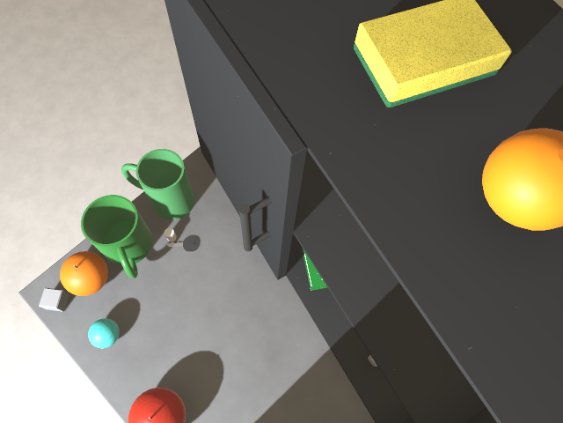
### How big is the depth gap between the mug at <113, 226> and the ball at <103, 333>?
around 9.7 cm

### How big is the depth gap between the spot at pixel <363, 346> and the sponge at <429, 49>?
around 29.3 cm

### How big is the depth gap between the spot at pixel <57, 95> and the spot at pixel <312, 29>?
around 137.7 cm

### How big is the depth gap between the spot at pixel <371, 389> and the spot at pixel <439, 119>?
around 26.3 cm

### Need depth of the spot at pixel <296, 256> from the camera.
around 69.4 cm

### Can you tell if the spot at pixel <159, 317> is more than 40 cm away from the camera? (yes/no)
yes

